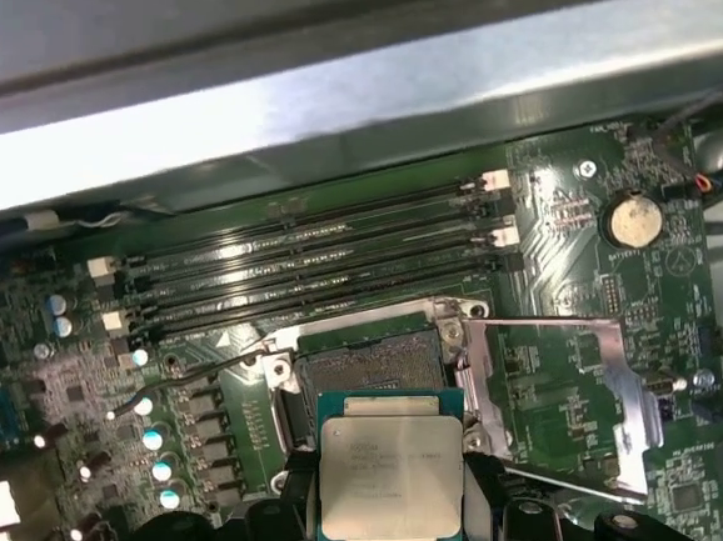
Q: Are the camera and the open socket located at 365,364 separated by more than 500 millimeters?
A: No
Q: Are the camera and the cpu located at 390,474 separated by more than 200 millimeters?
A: No
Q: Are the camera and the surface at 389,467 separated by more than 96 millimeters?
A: Yes
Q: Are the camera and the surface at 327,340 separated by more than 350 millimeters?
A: No
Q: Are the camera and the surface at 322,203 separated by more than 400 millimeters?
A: No
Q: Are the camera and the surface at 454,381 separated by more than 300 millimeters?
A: No
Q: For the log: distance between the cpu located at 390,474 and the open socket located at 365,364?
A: Roughly 62 millimeters
